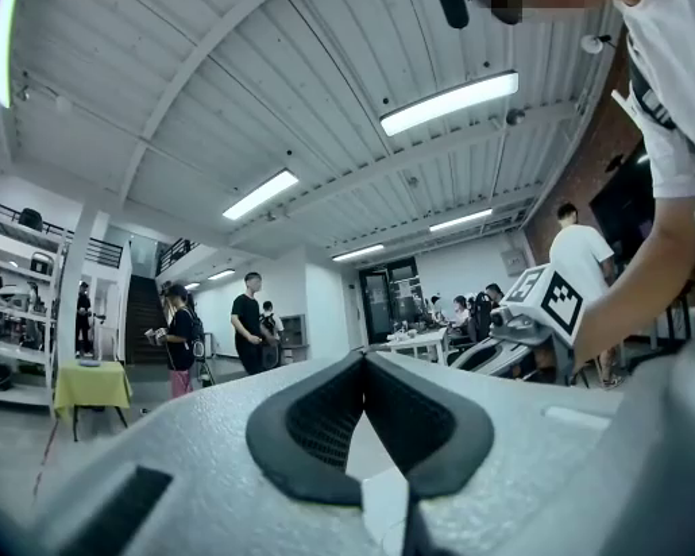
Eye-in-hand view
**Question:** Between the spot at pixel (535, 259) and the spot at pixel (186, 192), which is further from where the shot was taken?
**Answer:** the spot at pixel (535, 259)

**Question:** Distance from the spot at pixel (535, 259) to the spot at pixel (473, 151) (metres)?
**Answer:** roughly 3.73 meters

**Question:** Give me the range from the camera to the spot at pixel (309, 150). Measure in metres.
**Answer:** roughly 2.05 meters

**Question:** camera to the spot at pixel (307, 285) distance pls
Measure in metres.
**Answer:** roughly 4.23 meters

